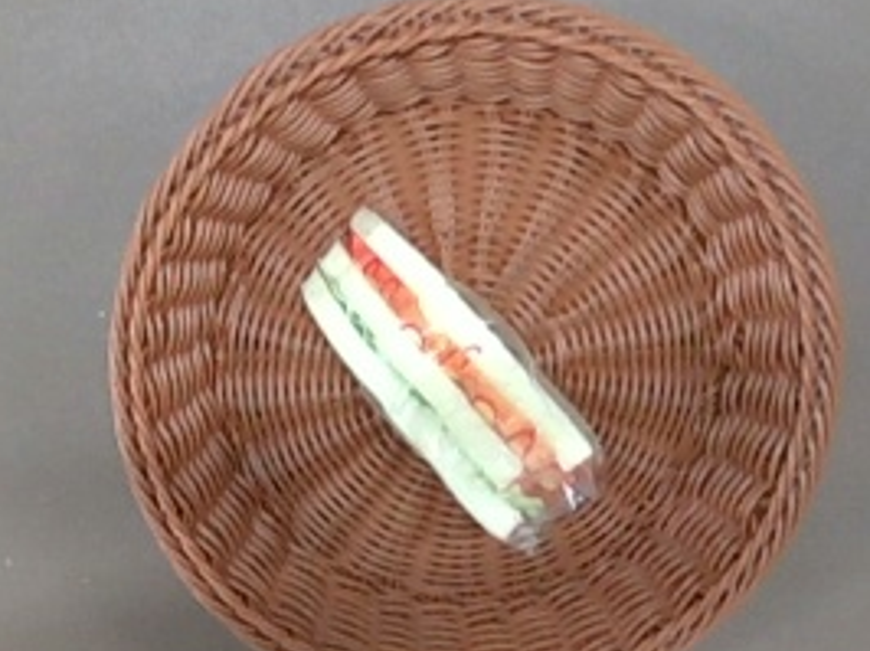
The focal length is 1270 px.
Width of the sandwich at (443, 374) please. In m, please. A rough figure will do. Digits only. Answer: 0.05
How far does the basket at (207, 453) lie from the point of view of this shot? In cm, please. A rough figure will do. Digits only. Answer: 55
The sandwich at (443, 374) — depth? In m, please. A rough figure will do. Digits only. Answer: 0.47
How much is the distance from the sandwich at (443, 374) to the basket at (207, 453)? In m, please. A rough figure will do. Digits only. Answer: 0.13
